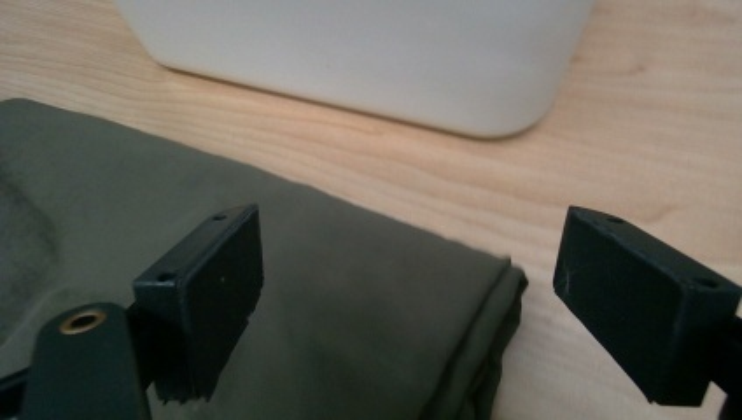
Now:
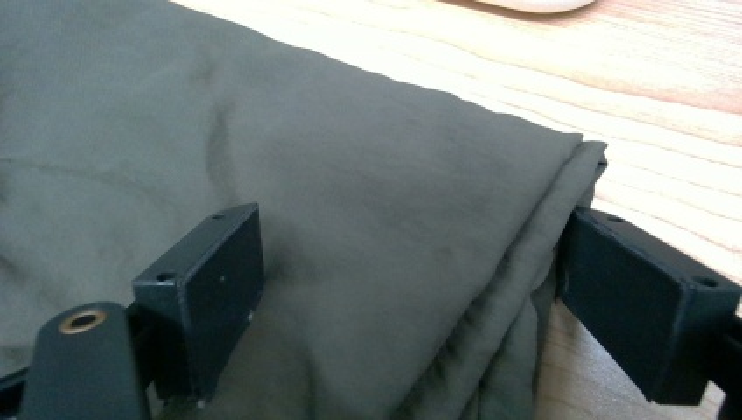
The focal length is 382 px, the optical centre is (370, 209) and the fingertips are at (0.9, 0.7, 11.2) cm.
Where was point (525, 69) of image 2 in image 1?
[477, 187]
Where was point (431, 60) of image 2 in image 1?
[400, 181]
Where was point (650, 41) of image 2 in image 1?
[577, 158]
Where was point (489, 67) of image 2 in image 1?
[447, 186]
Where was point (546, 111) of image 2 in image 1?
[494, 224]
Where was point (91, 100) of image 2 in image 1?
[128, 239]
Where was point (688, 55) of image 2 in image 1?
[607, 170]
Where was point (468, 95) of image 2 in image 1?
[429, 213]
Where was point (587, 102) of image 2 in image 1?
[525, 216]
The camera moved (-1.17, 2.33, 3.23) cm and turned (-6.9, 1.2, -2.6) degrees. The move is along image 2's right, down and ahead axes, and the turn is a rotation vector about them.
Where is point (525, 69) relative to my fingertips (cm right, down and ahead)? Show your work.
Match in image 1: (477, 187)
Lens distortion: small
With the camera's turn undone = (477, 187) rotated by (6.9, -1.2, 2.6) degrees = (472, 145)
Shift in y = 145 - 69 = 76 px
Pixels from centre = 145 - 209 = -64 px
Depth = (focal length * move down - pixels from centre * move ahead) / shift = (382 * 2.33 - (-64) * 3.23) / 76 = (890.06 - (-206.72)) / 76 = 1096.78 / 76 = 14.4 cm
Right of the camera = (x - centre x) * depth / focal length = (525 - 370) * 14.4 / 382 = 5.8 cm
Down from the camera = (y - centre y) * depth / focal length = (69 - 209) * 14.4 / 382 = -5.3 cm
Offset = (right, down, depth) - fingertips = (5.8, -5.3, 14.4) - (0.9, 0.7, 11.2) = (4.9, -6.0, 3.2) cm
Would the fingertips close on that exact spot? no
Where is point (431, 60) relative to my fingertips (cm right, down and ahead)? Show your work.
Match in image 1: (400, 181)
Lens distortion: small
With the camera's turn undone = (400, 181) rotated by (6.9, -1.2, 2.6) degrees = (395, 135)
Shift in y = 135 - 60 = 75 px
Pixels from centre = 135 - 209 = -74 px
Depth = (focal length * move down - pixels from centre * move ahead) / shift = (382 * 2.33 - (-74) * 3.23) / 75 = (890.06 - (-239.02)) / 75 = 1129.08 / 75 = 15.1 cm
Right of the camera = (x - centre x) * depth / focal length = (431 - 370) * 15.1 / 382 = 2.4 cm
Down from the camera = (y - centre y) * depth / focal length = (60 - 209) * 15.1 / 382 = -5.9 cm
Offset = (right, down, depth) - fingertips = (2.4, -5.9, 15.1) - (0.9, 0.7, 11.2) = (1.5, -6.6, 3.9) cm
Would the fingertips close on that exact spot? no
